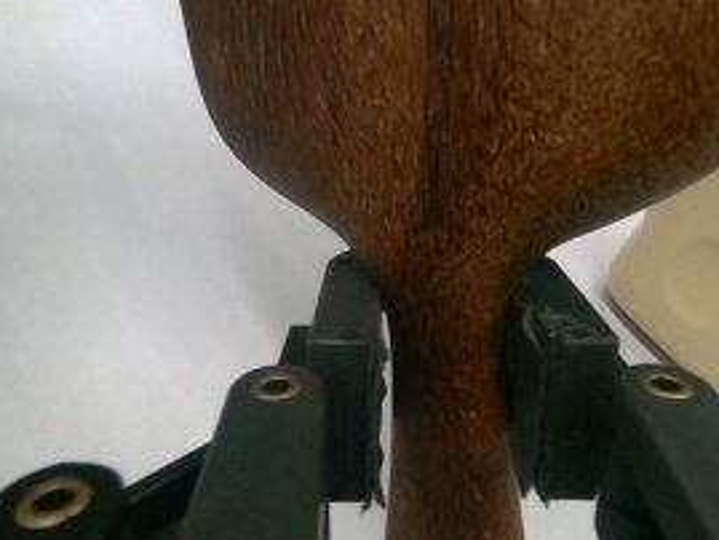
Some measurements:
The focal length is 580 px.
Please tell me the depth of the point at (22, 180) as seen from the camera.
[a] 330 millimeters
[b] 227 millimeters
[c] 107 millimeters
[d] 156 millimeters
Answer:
b
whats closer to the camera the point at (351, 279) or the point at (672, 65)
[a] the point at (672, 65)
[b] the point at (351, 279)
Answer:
a
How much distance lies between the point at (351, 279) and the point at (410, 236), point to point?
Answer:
16 millimeters
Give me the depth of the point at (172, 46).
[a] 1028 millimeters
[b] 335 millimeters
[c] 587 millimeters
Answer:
b
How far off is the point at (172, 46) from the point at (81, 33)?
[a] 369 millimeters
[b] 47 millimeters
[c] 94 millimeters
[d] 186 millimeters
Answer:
b
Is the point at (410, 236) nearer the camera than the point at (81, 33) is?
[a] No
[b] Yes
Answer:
b
